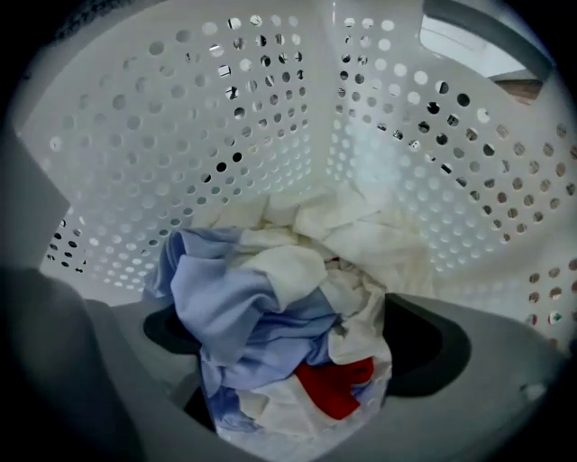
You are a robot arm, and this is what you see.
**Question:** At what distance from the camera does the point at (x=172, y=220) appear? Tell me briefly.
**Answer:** Its depth is about 11.3 cm.

